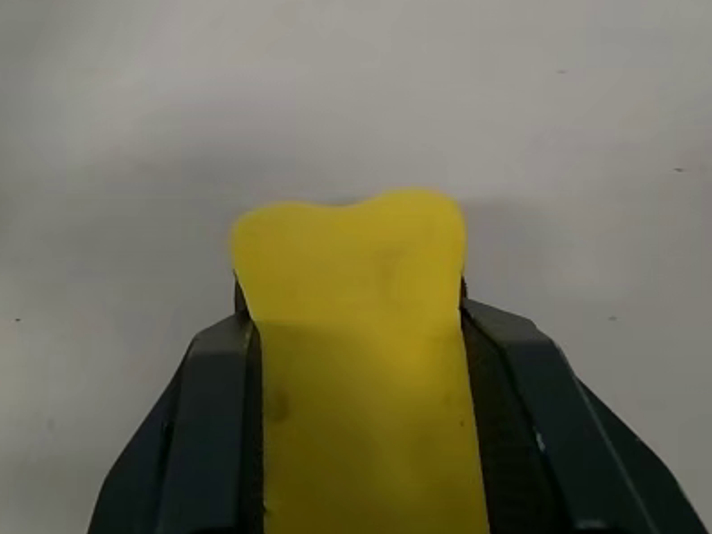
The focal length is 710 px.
distance camera to the yellow eraser near (354, 378): 9 cm
camera depth of the spot at (61, 198): 12 cm
farthest of the spot at (255, 138) and the spot at (465, 456): The spot at (255, 138)
depth to the spot at (352, 328): 9 cm
the spot at (431, 318) distance to camera: 9 cm
